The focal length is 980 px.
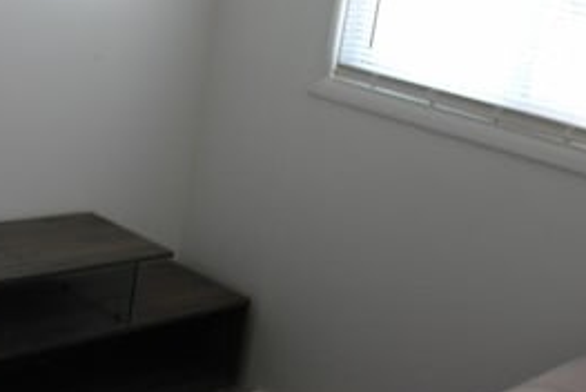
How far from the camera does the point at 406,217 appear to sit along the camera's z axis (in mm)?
2903

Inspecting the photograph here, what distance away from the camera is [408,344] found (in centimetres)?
294

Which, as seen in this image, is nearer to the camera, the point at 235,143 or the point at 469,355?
the point at 469,355

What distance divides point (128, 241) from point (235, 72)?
0.74m

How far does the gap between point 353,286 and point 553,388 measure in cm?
96

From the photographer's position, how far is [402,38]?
2947 millimetres

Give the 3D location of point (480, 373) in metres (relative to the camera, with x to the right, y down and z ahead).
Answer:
(0.53, 0.50, 2.79)

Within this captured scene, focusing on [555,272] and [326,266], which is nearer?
[555,272]

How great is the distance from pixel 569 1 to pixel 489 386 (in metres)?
1.08

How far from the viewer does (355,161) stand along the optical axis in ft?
9.88

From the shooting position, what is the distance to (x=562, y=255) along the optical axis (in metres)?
2.61

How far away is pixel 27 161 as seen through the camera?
2.94 metres

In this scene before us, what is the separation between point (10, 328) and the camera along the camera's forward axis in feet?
8.86

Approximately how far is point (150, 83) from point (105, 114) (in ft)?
0.65

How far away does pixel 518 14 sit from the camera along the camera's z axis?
8.90 ft

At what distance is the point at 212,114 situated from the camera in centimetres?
339

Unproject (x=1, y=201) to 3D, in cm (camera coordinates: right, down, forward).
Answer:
(-87, 2, 290)

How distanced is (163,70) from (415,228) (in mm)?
1006

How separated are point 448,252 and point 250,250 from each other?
0.77 meters

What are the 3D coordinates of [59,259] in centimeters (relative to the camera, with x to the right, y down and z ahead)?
(-65, 18, 269)

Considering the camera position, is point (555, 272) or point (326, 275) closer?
point (555, 272)
